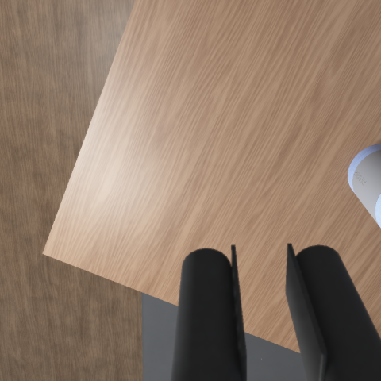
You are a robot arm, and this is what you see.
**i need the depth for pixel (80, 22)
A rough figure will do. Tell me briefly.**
Pixel (80, 22) is at a depth of 47 in.

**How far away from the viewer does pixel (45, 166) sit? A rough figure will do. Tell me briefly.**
The camera is separated from pixel (45, 166) by 53 in.

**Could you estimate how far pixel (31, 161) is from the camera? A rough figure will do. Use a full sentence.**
From the look of it, pixel (31, 161) is 53 in from the camera.

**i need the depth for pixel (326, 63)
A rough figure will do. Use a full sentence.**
Seen from the camera, pixel (326, 63) lies at a depth of 14 in.

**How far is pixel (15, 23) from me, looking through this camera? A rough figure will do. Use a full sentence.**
From the look of it, pixel (15, 23) is 47 in from the camera.

